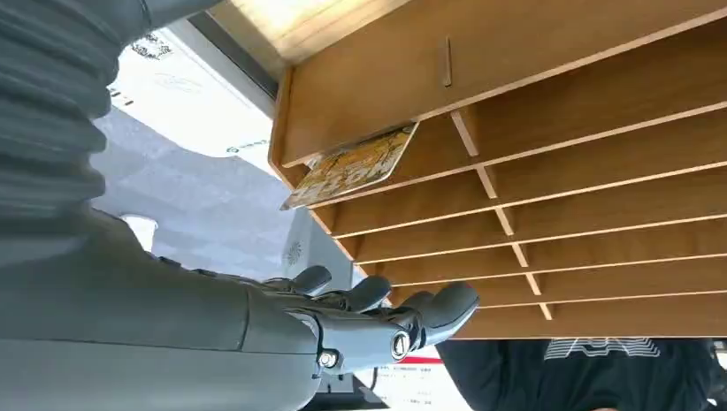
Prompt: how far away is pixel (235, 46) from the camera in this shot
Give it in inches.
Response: 8.2in

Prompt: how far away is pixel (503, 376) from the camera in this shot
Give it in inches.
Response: 29.6in

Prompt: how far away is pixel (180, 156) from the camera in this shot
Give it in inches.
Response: 71.8in

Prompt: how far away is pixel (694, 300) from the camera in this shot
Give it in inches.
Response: 8.1in

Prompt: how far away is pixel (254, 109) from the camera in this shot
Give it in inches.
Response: 8.9in

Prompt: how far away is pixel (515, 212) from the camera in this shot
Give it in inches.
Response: 7.9in

